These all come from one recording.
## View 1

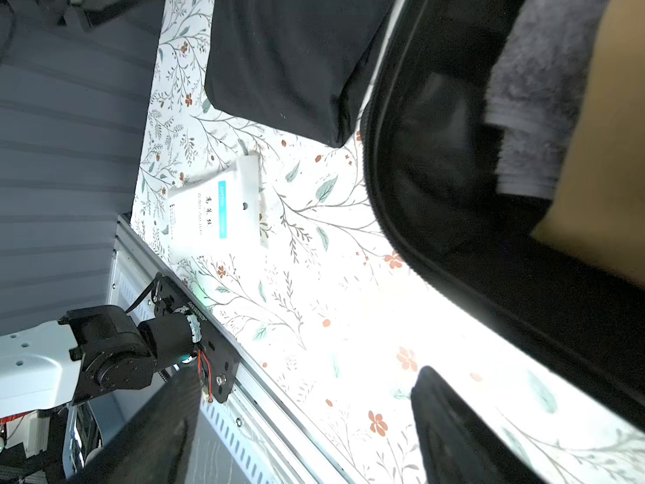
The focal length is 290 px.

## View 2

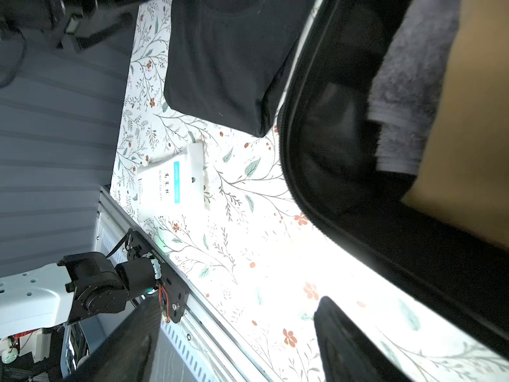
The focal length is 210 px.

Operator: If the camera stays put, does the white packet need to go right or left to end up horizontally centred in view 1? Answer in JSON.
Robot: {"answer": "right"}
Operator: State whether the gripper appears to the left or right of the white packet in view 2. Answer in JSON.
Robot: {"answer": "right"}
